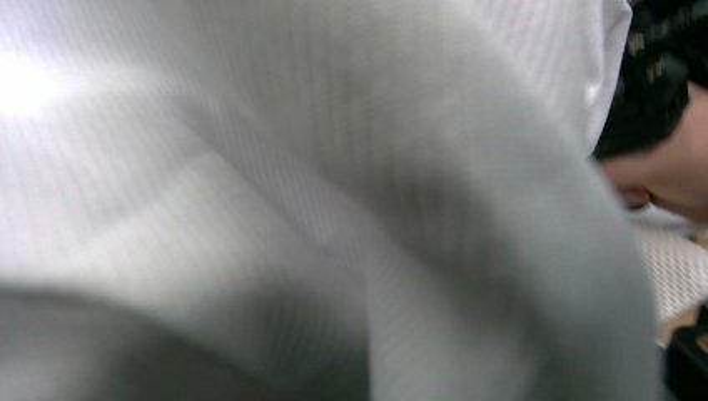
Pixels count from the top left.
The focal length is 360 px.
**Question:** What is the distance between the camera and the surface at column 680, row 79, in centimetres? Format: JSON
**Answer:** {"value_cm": 17.7}

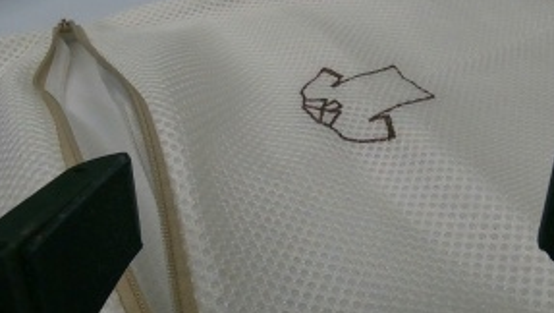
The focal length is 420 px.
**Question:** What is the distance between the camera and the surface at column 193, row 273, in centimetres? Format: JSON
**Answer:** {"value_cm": 15.1}

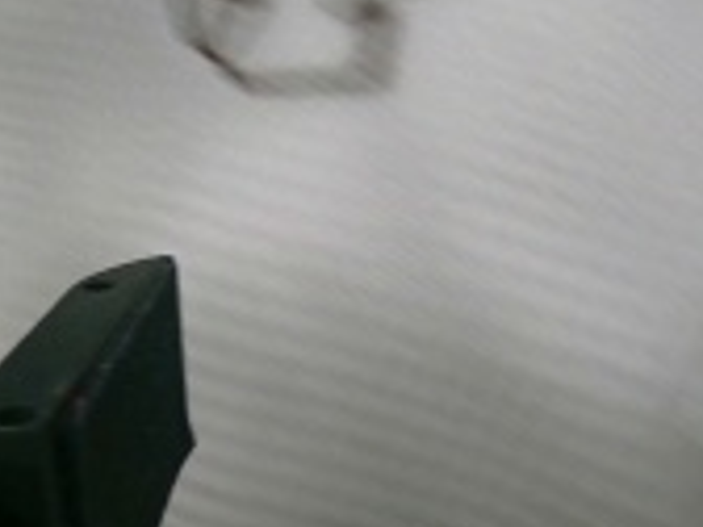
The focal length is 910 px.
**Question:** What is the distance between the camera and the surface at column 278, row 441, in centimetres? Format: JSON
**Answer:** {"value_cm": 17.2}

